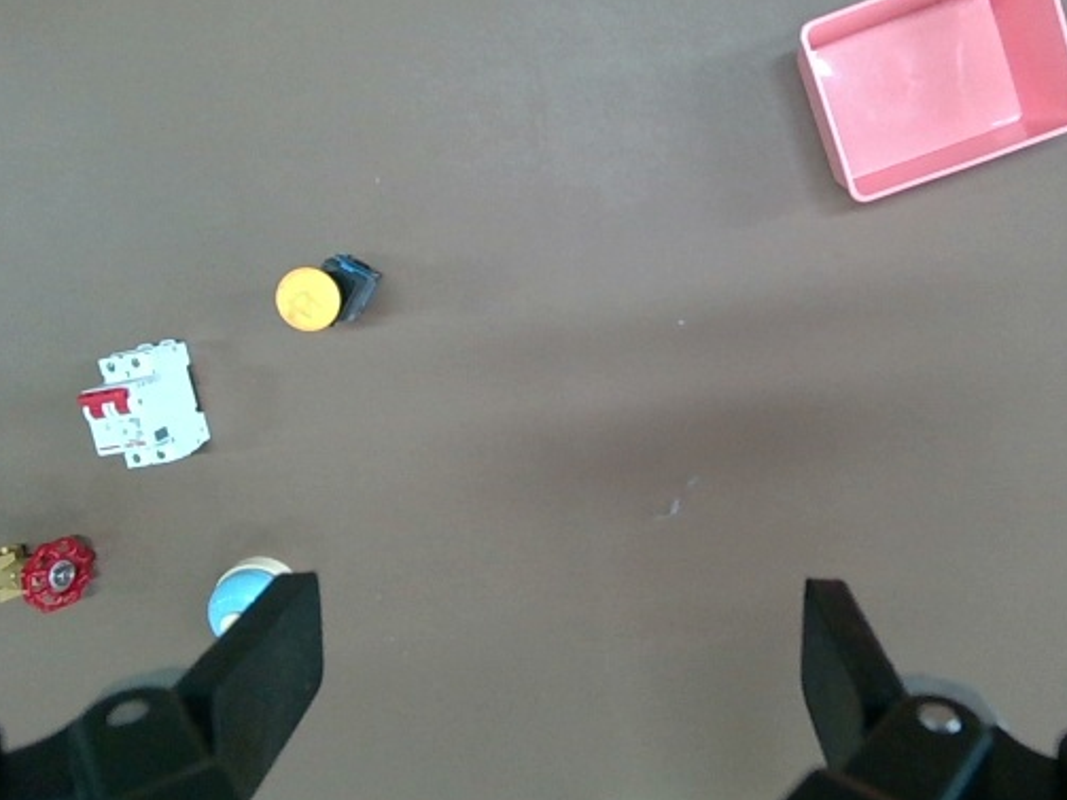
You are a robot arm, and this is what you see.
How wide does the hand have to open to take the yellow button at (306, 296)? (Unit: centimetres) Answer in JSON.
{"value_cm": 3.9}
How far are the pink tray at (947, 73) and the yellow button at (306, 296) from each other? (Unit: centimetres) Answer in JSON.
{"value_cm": 43.0}
